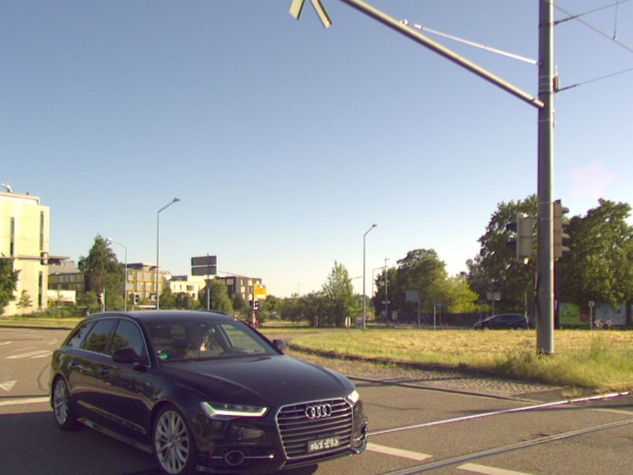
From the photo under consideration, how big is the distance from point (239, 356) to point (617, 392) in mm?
7484

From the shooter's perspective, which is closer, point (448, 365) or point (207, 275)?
point (448, 365)

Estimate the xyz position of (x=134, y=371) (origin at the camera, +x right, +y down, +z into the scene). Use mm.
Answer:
(-1856, 1332, 6347)

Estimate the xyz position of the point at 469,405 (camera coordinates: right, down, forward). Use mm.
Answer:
(2525, 2708, 10494)

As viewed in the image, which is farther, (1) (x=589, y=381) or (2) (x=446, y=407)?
(1) (x=589, y=381)

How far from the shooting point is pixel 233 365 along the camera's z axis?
6.65 m

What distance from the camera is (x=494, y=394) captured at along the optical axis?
11482 millimetres

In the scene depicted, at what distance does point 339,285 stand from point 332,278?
144 centimetres

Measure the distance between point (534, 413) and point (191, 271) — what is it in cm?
3318

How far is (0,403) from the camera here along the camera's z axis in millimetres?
11041

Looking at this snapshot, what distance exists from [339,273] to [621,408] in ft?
210

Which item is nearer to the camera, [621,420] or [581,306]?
[621,420]

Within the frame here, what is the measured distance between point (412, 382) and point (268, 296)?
52.4m

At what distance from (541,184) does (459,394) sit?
4.58 metres

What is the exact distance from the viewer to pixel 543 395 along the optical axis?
11437 mm

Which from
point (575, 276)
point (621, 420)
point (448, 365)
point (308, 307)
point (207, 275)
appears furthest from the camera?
point (575, 276)

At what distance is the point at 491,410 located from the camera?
9.93 meters

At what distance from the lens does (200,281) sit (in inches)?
1597

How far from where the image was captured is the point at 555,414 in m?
9.47

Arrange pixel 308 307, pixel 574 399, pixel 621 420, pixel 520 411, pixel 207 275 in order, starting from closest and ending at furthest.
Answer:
pixel 621 420 → pixel 520 411 → pixel 574 399 → pixel 207 275 → pixel 308 307

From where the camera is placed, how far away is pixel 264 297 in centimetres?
6582

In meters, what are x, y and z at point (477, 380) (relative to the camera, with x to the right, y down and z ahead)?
(3.25, 2.84, 12.92)

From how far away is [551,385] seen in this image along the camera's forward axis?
468 inches
